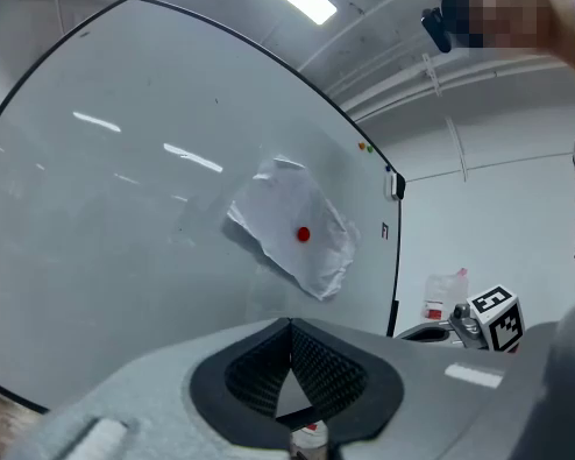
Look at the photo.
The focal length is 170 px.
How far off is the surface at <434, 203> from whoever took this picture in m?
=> roughly 1.157 m
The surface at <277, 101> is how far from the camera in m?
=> roughly 0.371 m
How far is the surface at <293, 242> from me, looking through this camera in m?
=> roughly 0.353 m
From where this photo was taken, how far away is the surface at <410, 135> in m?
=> roughly 1.487 m
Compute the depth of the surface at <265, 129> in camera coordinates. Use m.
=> roughly 0.343 m
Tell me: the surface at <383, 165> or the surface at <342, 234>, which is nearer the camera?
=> the surface at <342, 234>
